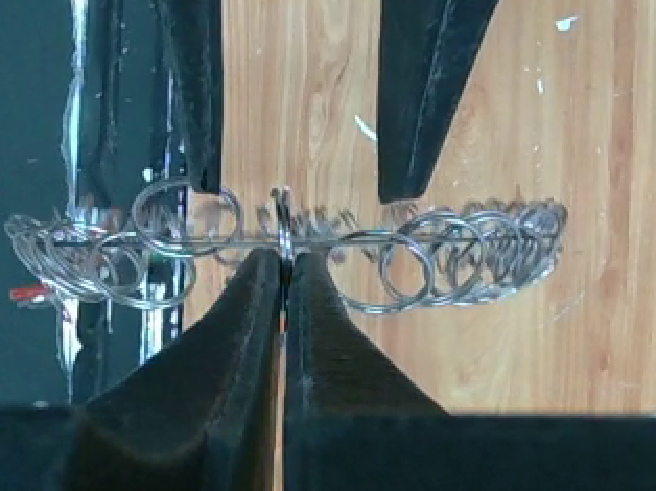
The camera depth at the point at (97,189) is 0.47 metres.
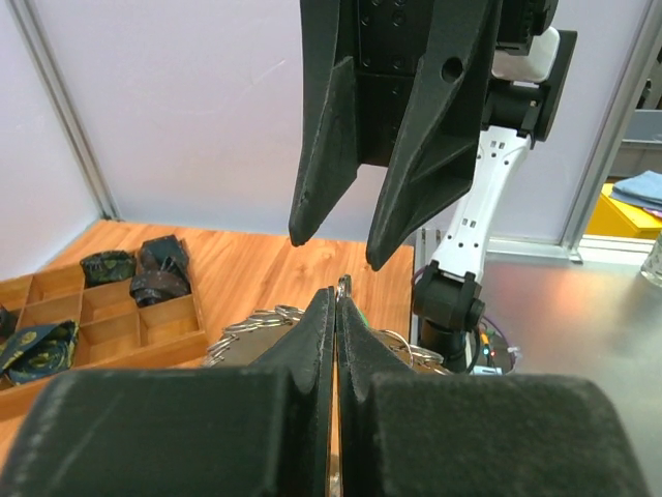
The camera depth at the point at (489,346) is 0.60 metres.
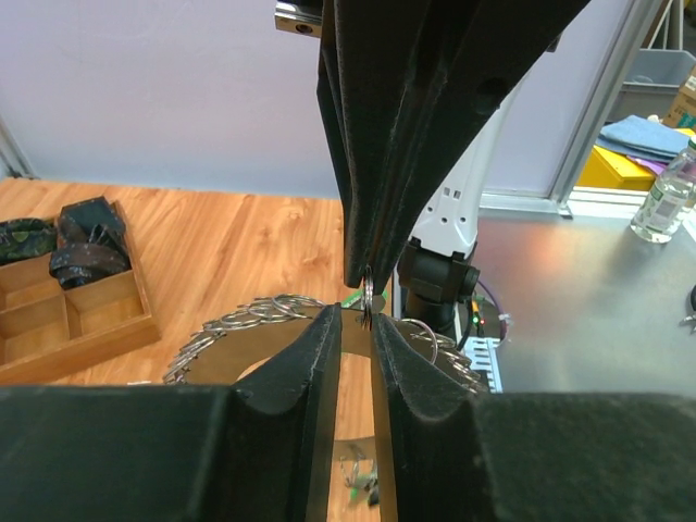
The camera depth at the point at (516,250) is 0.68 metres.
